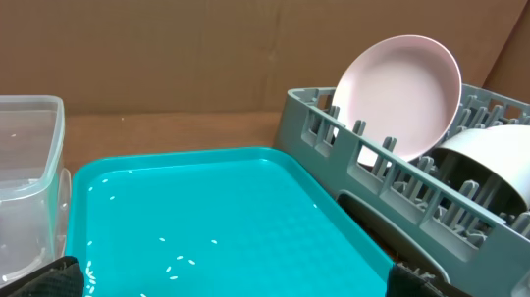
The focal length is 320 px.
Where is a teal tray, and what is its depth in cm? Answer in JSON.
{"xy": [230, 209], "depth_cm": 38.2}
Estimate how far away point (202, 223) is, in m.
0.354
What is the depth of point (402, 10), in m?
0.655
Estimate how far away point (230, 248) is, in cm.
32.8
